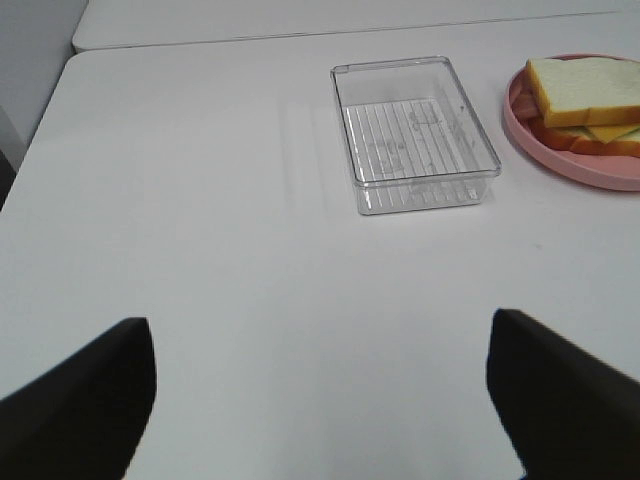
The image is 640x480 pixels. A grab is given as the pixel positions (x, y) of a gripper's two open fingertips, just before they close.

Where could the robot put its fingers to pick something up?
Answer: [[436, 124], [481, 116]]

